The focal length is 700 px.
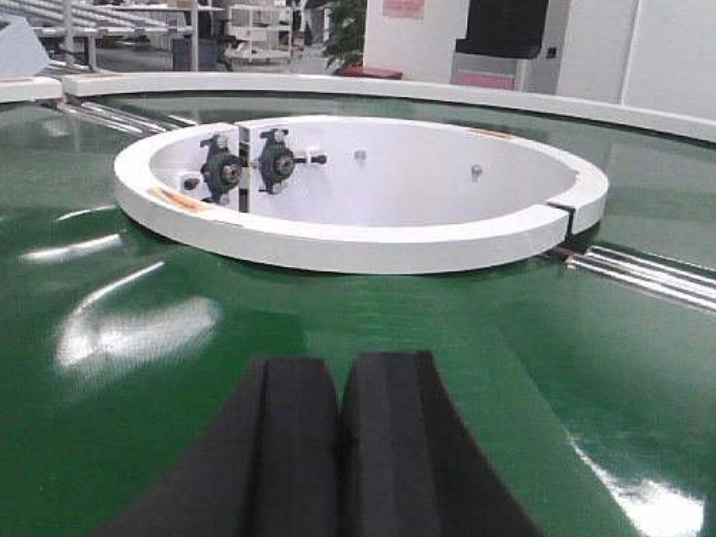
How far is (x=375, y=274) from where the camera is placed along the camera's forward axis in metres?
0.619

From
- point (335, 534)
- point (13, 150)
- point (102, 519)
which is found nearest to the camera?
point (335, 534)

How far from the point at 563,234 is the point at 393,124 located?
0.482 m

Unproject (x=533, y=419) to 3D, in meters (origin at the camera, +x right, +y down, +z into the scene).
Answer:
(0.106, 0.091, 0.437)

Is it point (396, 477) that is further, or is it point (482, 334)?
point (482, 334)

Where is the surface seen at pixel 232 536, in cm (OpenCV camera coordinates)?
(-1.4, 2.9, 7.8)

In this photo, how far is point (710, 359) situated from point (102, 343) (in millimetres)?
433

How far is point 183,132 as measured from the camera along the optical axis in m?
0.946

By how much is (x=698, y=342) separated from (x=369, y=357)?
51.3 centimetres

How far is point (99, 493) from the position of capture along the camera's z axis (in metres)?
0.348

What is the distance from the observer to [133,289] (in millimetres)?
563

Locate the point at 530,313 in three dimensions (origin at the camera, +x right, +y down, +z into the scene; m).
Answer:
(0.140, 0.036, 0.579)

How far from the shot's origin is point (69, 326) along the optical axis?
0.500 metres

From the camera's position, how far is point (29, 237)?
0.652m

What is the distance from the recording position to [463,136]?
1093 millimetres

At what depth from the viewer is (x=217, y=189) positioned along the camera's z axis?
0.985m

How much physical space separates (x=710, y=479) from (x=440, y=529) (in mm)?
371

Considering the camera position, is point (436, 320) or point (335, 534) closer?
point (335, 534)

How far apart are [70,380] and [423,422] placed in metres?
0.386

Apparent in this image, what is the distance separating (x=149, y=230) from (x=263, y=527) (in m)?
0.637

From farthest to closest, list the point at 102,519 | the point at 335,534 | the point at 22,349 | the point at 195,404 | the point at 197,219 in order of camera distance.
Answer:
1. the point at 197,219
2. the point at 22,349
3. the point at 195,404
4. the point at 102,519
5. the point at 335,534

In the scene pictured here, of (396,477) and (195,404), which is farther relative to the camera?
(195,404)

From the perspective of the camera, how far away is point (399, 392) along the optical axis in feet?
0.340
